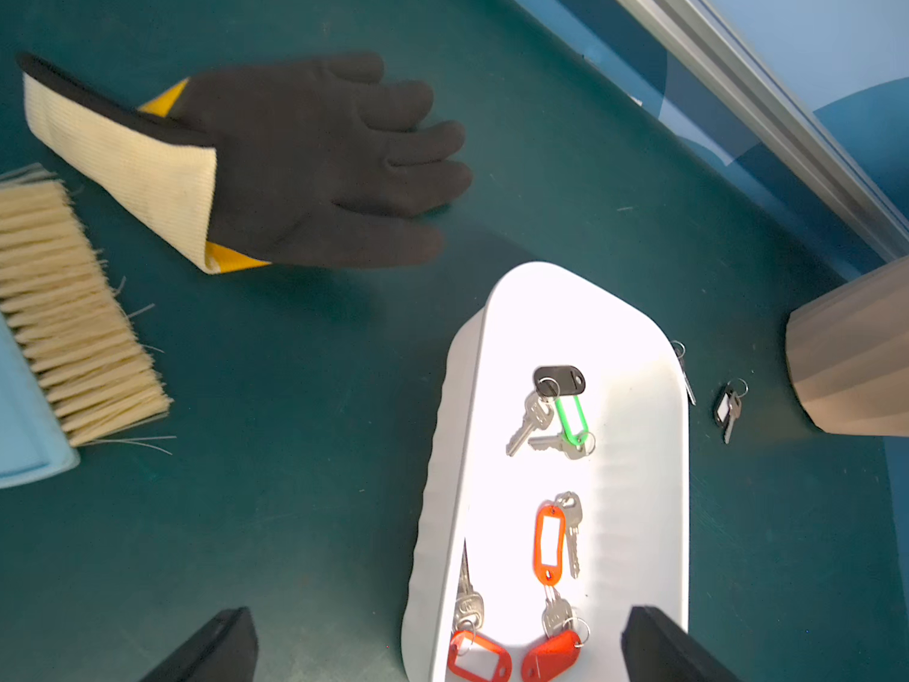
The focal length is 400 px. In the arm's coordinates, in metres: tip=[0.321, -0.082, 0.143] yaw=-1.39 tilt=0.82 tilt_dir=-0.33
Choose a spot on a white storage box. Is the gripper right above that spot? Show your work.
White storage box: pixel (485, 494)
Going straight down, the gripper lands at: (323, 536)
Offset right in the image ≈ 0.096 m
Offset up in the image ≈ 0.017 m
Image right, in the arm's axes = (cos(yaw), sin(yaw)) = (cos(-1.39), sin(-1.39)) = (0.180, -0.984)
Image up, in the arm's axes = (-sin(yaw), cos(yaw)) = (0.984, 0.180)
Move = offset right * image right + offset up * image up = 0.096 * (0.180, -0.984) + 0.017 * (0.984, 0.180) = (0.034, -0.091) m
New position = tip + move = (0.321, -0.082) + (0.034, -0.091) = (0.355, -0.173) m
Length of the move = sqrt(0.034^2 + (-0.091)^2) = 0.097 m
Lined up (within 0.02 m)? 0.097 >= 0.02, so no
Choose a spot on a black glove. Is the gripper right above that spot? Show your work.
Black glove: pixel (284, 168)
Going straight down, the gripper lands at: (323, 536)
Offset right in the image ≈ -0.035 m
Offset up in the image ≈ 0.173 m
Image right, in the arm's axes = (cos(yaw), sin(yaw)) = (cos(-1.39), sin(-1.39)) = (0.180, -0.984)
Image up, in the arm's axes = (-sin(yaw), cos(yaw)) = (0.984, 0.180)
Move = offset right * image right + offset up * image up = -0.035 * (0.180, -0.984) + 0.173 * (0.984, 0.180) = (0.164, 0.066) m
New position = tip + move = (0.321, -0.082) + (0.164, 0.066) = (0.485, -0.016) m
Length of the move = sqrt(0.164^2 + 0.066^2) = 0.177 m
Lined up (within 0.02 m)? 0.177 >= 0.02, so no
